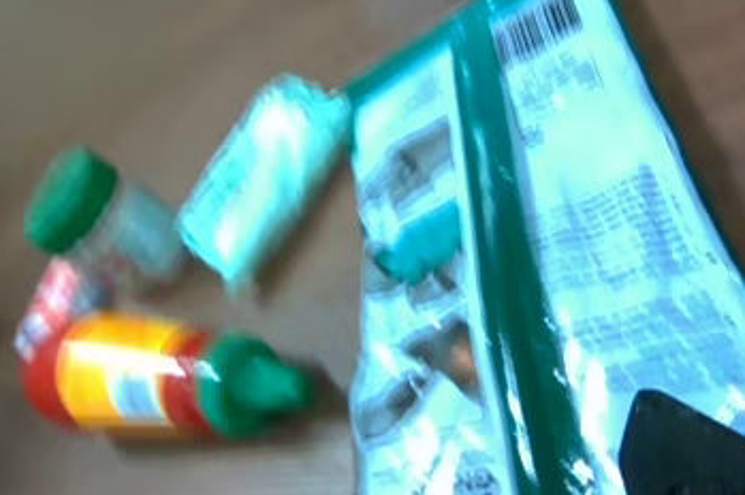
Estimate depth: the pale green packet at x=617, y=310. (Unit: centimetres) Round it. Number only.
19
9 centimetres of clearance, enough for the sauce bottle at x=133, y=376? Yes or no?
yes
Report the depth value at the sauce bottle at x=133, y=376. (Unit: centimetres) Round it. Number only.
31
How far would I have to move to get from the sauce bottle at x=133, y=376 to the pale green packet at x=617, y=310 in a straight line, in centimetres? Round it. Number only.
20
